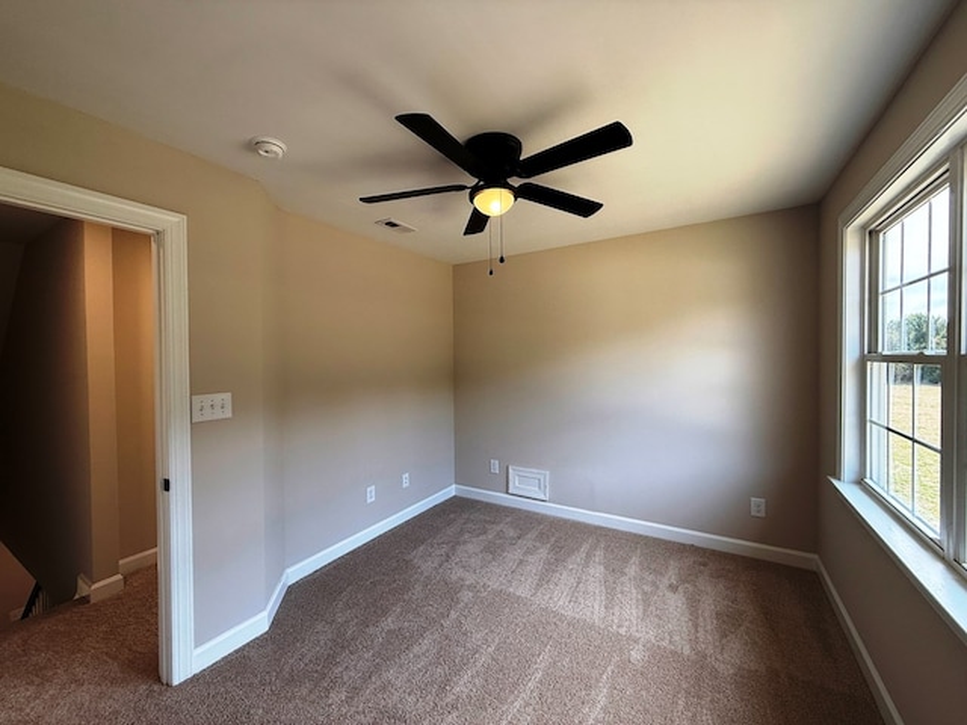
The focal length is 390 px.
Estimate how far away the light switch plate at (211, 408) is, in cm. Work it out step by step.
Endpoints: (190, 409), (232, 409)
Real size ≈ 20.0 cm
Apparent size = 232 − 190 = 42 px
Depth = focal length × real size ÷ apparent size = 390 × 20.0 ÷ 42 = 185.7 cm
